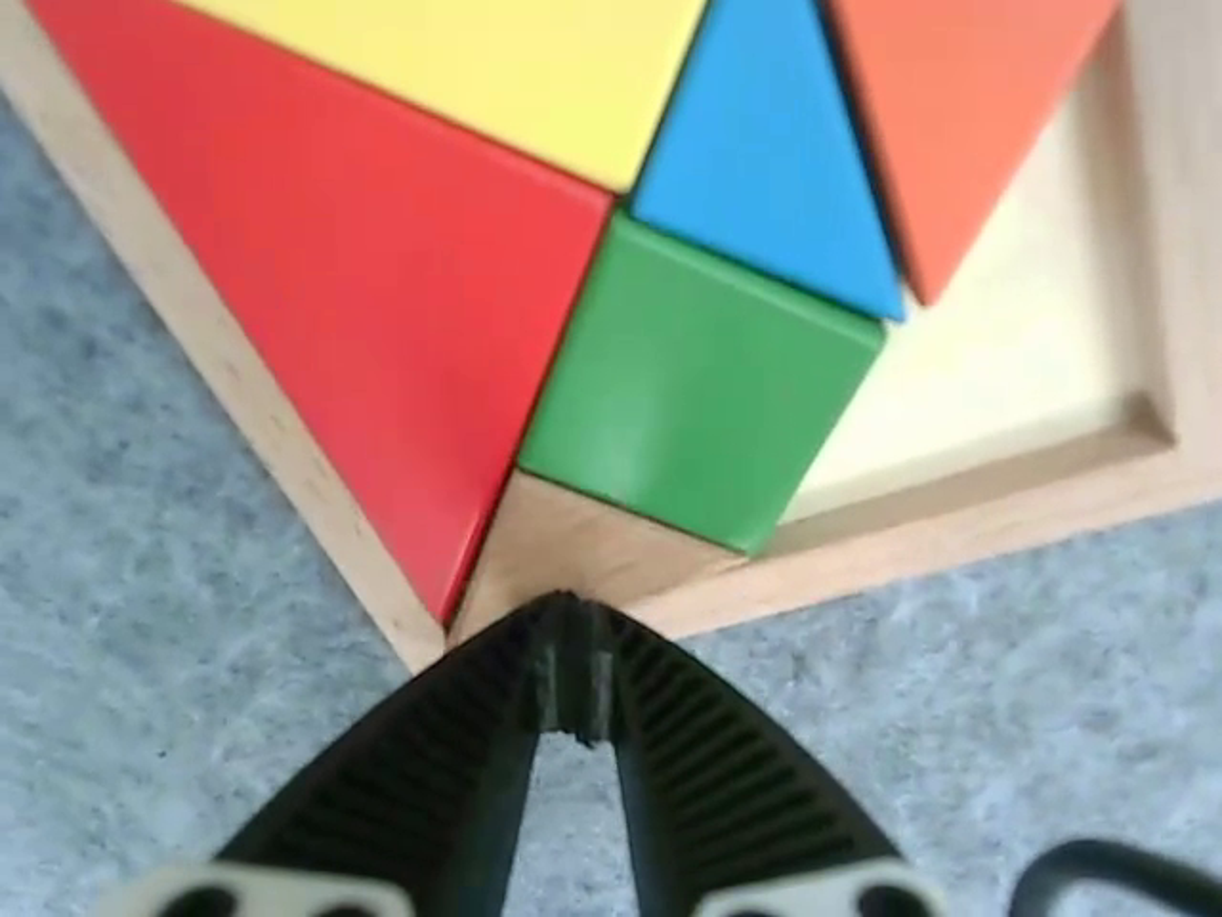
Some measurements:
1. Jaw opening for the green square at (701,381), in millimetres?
34 millimetres
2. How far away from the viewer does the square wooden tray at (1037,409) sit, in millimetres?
112 millimetres
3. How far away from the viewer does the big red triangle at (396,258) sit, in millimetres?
100 millimetres
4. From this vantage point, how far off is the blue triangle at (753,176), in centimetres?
9.2 centimetres
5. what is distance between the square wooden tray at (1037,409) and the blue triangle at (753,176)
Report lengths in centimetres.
5.0 centimetres
